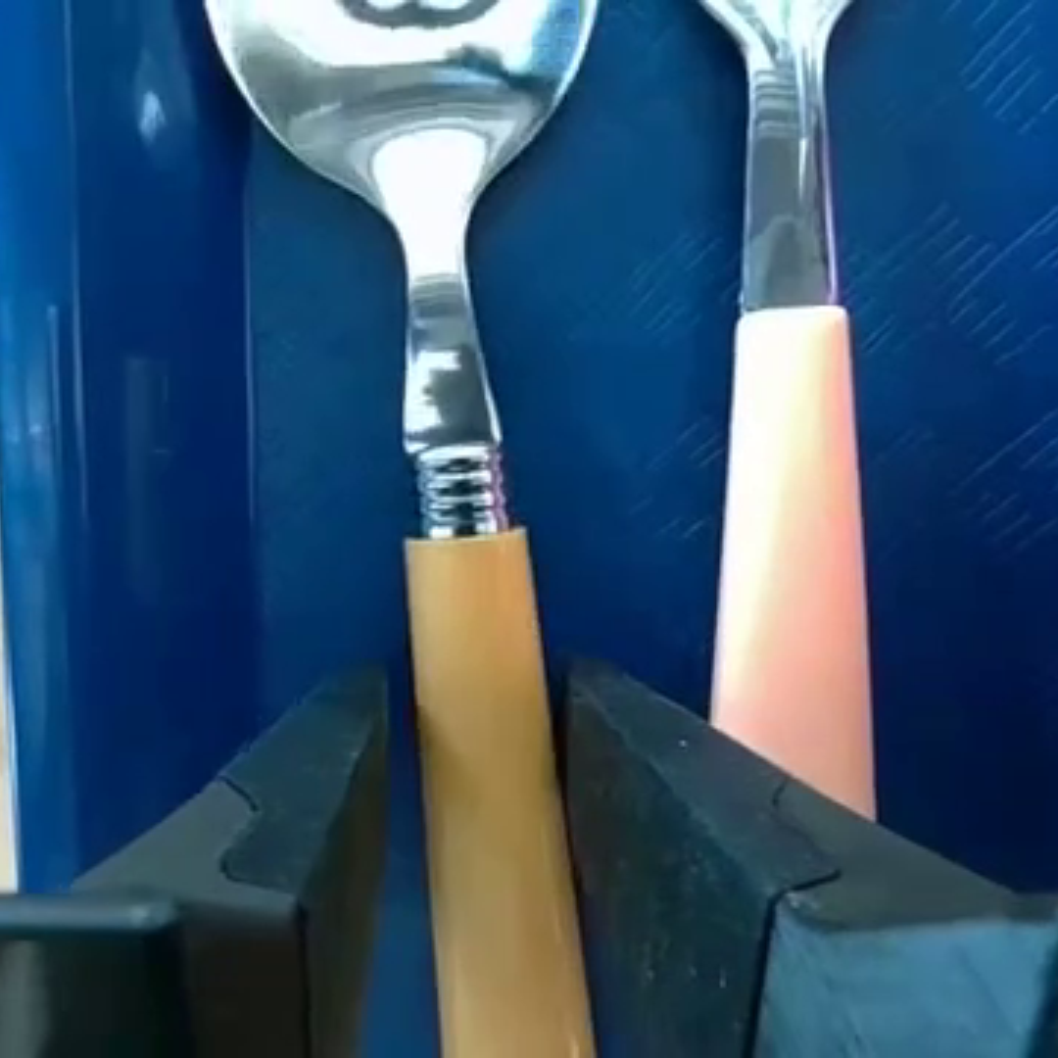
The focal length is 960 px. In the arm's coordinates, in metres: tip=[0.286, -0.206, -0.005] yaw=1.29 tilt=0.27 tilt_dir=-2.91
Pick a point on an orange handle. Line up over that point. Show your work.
Orange handle: pixel (477, 768)
Where the gripper would land: (486, 703)
Offset right in the picture ≈ 0.000 m
Offset up in the picture ≈ -0.002 m
Picture right, in the arm's axes = (cos(yaw), sin(yaw)) = (cos(1.29), sin(1.29)) = (0.277, 0.961)
Picture up, in the arm's axes = (-sin(yaw), cos(yaw)) = (-0.961, 0.277)
Move = offset right × picture right + offset up × picture up = 0.000 × (0.277, 0.961) + (-0.002) × (-0.961, 0.277) = (0.002, -0.001) m
New position = tip + move = (0.286, -0.206) + (0.002, -0.001) = (0.288, -0.207) m
Length of the move = √(0.002² + (-0.001)²) = 0.002 m
Already lined up (within 0.02 m)? 0.002 < 0.02, so yes
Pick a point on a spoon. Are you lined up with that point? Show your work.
Spoon: pixel (436, 351)
Where the gripper would land: (486, 703)
Offset right in the picture ≈ -0.005 m
Offset up in the picture ≈ 0.039 m
Picture right, in the arm's axes = (cos(yaw), sin(yaw)) = (cos(1.29), sin(1.29)) = (0.277, 0.961)
Picture up, in the arm's axes = (-sin(yaw), cos(yaw)) = (-0.961, 0.277)
Move = offset right × picture right + offset up × picture up = -0.005 × (0.277, 0.961) + 0.039 × (-0.961, 0.277) = (-0.039, 0.006) m
New position = tip + move = (0.286, -0.206) + (-0.039, 0.006) = (0.247, -0.200) m
Length of the move = √((-0.039)² + 0.006²) = 0.039 m
Lined up (within 0.02 m)? 0.039 ≥ 0.02, so no
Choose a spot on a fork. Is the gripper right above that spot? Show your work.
Fork: pixel (789, 442)
Where the gripper would land: (486, 703)
Offset right in the picture ≈ 0.030 m
Offset up in the picture ≈ 0.029 m
Picture right, in the arm's axes = (cos(yaw), sin(yaw)) = (cos(1.29), sin(1.29)) = (0.277, 0.961)
Picture up, in the arm's axes = (-sin(yaw), cos(yaw)) = (-0.961, 0.277)
Move = offset right × picture right + offset up × picture up = 0.030 × (0.277, 0.961) + 0.029 × (-0.961, 0.277) = (-0.020, 0.037) m
New position = tip + move = (0.286, -0.206) + (-0.020, 0.037) = (0.266, -0.169) m
Length of the move = √((-0.020)² + 0.037²) = 0.042 m
Lined up (within 0.02 m)? 0.042 ≥ 0.02, so no
